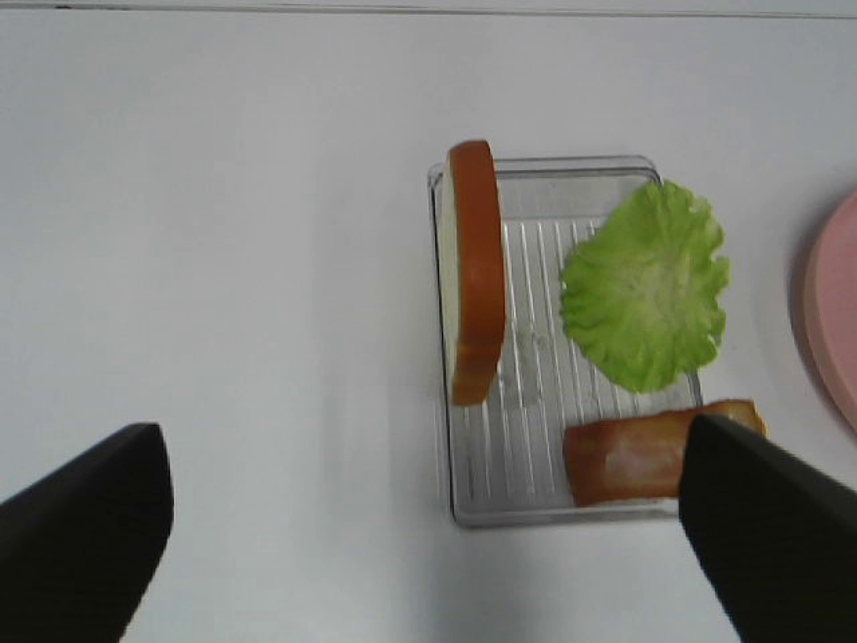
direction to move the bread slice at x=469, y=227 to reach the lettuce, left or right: right
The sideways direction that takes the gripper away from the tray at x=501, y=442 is left.
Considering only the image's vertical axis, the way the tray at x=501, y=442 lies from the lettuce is down.
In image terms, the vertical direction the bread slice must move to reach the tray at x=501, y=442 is down.
